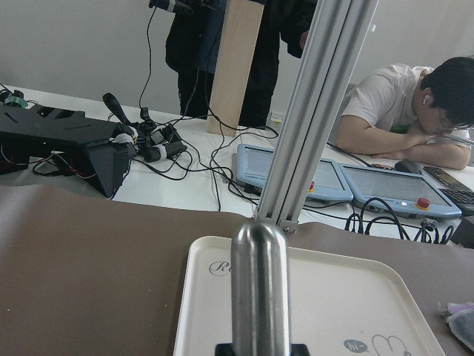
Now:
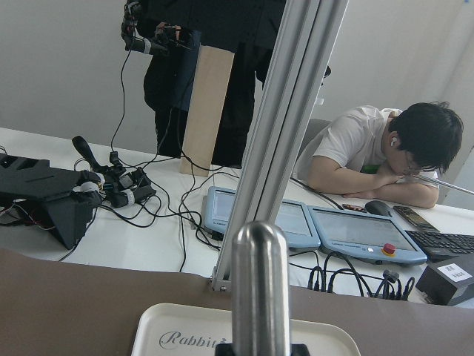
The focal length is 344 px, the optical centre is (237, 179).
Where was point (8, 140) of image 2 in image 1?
[40, 97]
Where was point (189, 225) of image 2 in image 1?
[221, 179]
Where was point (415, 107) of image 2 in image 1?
[451, 61]
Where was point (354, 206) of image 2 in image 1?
[383, 166]
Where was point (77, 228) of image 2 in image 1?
[115, 176]
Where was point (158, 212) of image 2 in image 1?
[190, 167]
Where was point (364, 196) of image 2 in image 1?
[393, 157]
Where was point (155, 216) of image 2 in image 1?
[187, 171]
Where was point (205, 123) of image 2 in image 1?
[233, 80]
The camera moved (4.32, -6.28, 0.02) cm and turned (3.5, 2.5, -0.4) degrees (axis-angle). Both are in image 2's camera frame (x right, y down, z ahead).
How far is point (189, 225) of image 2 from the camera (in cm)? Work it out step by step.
Same point in image 1: (221, 179)
Lens distortion: small
Corrected for the turn = (221, 179) rotated by (-3.5, -2.5, 0.4) degrees = (206, 200)
Disparity in y = 200 - 225 = -25 px
Pixels from centre = 200 - 179 = 21 px
Depth = (focal length · move down - pixels from centre · move ahead) / disparity = (344 · (-6.28) - 21 · 0.02) / (-25) = (-2160.32 - 0.42) / (-25) = -2160.74 / (-25) = 86.4 cm
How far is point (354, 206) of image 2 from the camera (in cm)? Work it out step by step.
Same point in image 1: (383, 166)
Lens distortion: small
Corrected for the turn = (383, 166) rotated by (-3.5, -2.5, 0.4) degrees = (366, 188)
Disparity in y = 188 - 206 = -18 px
Pixels from centre = 188 - 179 = 9 px
Depth = (focal length · move down - pixels from centre · move ahead) / disparity = (344 · (-6.28) - 9 · 0.02) / (-18) = (-2160.32 - 0.18) / (-18) = -2160.5 / (-18) = 120.0 cm
